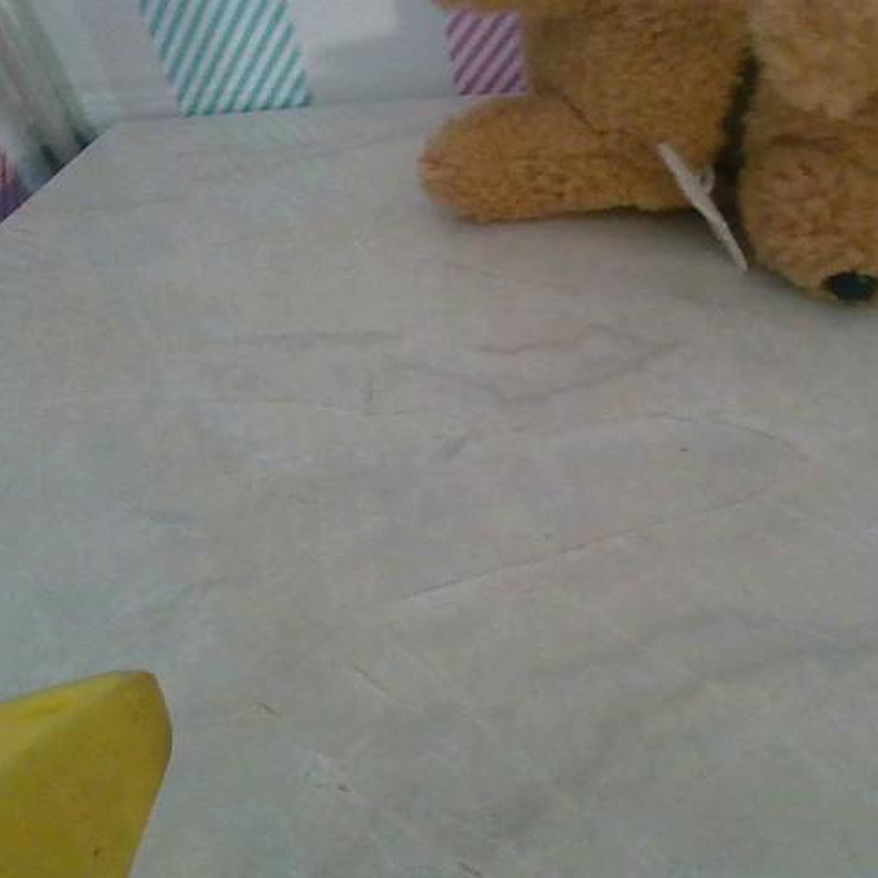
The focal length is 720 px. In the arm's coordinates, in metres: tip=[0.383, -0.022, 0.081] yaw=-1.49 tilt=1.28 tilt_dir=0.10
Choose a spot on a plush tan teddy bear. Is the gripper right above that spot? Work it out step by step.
Plush tan teddy bear: pixel (805, 128)
Spot straight below the gripper: (548, 870)
Gap right in the image ≈ 0.088 m
Gap up in the image ≈ 0.180 m
Image right, in the arm's axes = (cos(yaw), sin(yaw)) = (cos(-1.49), sin(-1.49)) = (0.081, -0.997)
Image up, in the arm's axes = (-sin(yaw), cos(yaw)) = (0.997, 0.081)
Move = gap right · image right + gap up · image up = 0.088 · (0.081, -0.997) + 0.180 · (0.997, 0.081) = (0.187, -0.073) m
Goal = tip + move = (0.383, -0.022) + (0.187, -0.073) = (0.570, -0.095) m
Distance to move = √(0.187² + (-0.073)²) = 0.201 m
Lined up (within 0.02 m)? 0.201 ≥ 0.02, so no
